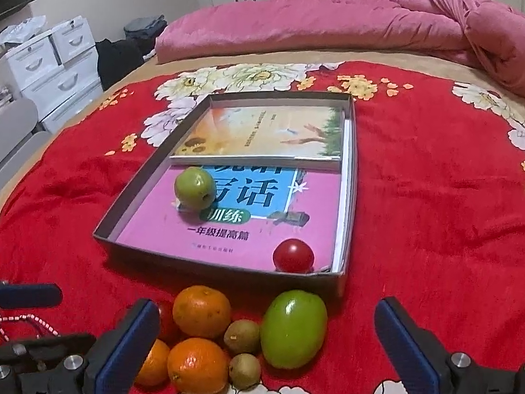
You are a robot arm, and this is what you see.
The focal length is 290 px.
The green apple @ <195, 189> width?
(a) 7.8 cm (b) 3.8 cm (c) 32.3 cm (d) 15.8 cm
(b)
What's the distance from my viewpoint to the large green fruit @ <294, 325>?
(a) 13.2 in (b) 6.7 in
(b)
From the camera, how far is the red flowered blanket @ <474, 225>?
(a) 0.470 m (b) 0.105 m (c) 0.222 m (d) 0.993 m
(c)
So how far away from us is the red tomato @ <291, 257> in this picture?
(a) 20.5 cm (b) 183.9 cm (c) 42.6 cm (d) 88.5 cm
(a)
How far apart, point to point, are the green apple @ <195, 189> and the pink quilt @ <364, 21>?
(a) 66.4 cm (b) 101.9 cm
(a)
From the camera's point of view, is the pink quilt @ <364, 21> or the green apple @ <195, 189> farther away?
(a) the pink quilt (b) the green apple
(a)
